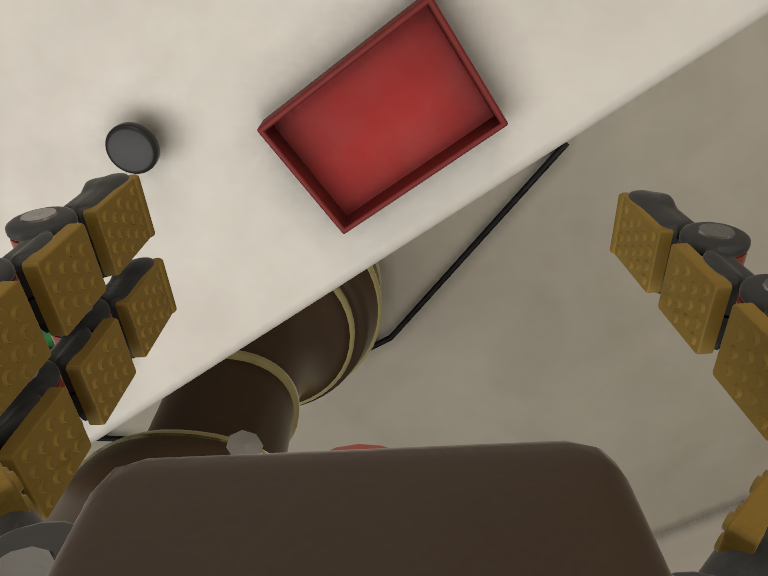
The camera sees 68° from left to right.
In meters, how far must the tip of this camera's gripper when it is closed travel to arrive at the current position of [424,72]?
0.312

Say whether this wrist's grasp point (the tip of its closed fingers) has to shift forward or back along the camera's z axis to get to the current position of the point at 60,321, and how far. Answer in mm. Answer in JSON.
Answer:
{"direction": "back", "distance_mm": 48}

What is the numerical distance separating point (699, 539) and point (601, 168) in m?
1.326

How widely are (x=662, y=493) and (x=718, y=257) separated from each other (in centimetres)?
199.8

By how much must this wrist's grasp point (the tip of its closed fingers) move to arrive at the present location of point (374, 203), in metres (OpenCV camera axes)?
(-0.008, -0.055, 0.313)

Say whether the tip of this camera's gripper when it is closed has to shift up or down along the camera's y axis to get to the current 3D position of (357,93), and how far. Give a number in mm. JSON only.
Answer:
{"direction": "up", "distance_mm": 136}

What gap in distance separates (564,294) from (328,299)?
24.59 inches

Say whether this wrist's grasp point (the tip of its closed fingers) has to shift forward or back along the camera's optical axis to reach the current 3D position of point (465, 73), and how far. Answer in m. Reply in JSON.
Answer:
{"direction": "forward", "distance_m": 0.273}

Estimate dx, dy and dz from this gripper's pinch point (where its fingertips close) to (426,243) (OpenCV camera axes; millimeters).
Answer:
(101, -89, 1191)

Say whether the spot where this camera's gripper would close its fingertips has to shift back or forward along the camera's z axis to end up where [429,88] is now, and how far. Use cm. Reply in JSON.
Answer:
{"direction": "forward", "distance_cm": 27.9}

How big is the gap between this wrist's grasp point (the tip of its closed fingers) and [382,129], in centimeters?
31.5

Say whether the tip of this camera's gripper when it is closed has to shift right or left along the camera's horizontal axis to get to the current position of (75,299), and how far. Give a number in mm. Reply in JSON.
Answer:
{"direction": "left", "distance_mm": 67}

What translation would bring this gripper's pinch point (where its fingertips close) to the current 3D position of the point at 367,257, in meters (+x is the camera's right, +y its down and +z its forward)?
(-0.015, -0.012, 0.360)

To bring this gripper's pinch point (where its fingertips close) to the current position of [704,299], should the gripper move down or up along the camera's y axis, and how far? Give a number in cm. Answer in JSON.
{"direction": "down", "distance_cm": 1.9}

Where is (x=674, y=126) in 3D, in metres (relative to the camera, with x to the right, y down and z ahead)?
(0.618, -0.344, 1.220)

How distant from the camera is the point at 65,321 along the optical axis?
122 mm

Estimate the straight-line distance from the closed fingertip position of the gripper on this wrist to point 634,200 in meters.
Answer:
0.069

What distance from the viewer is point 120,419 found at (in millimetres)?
632

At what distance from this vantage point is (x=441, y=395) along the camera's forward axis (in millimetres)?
1606

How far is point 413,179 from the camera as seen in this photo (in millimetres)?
465
